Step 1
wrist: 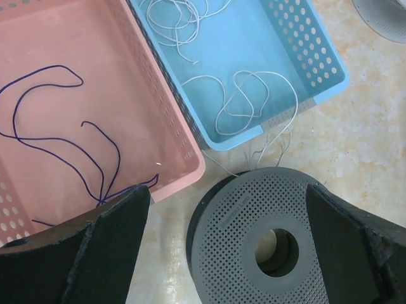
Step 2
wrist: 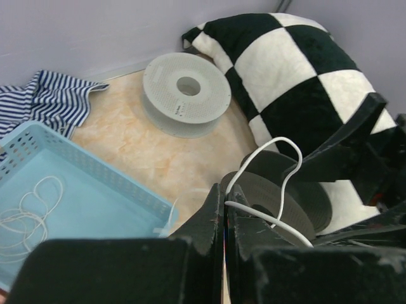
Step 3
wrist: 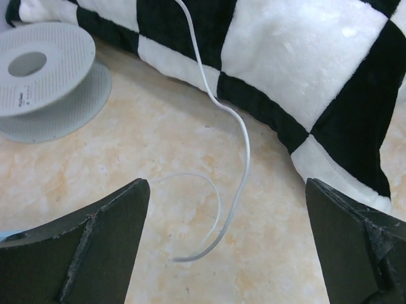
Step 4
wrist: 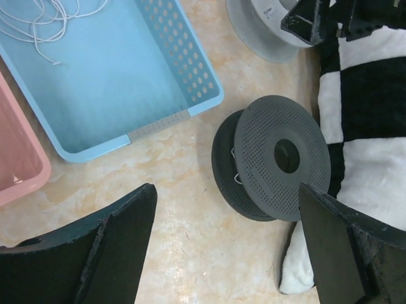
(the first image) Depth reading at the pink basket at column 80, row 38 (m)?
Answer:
Roughly 0.369 metres.
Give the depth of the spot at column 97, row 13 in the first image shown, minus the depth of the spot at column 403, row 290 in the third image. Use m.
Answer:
0.311 metres.
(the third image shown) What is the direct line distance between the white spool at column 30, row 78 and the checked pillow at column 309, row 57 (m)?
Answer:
Roughly 0.377 metres.
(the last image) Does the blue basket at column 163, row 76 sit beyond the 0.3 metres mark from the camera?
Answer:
Yes.
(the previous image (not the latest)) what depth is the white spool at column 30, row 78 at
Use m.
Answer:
Roughly 0.406 metres.
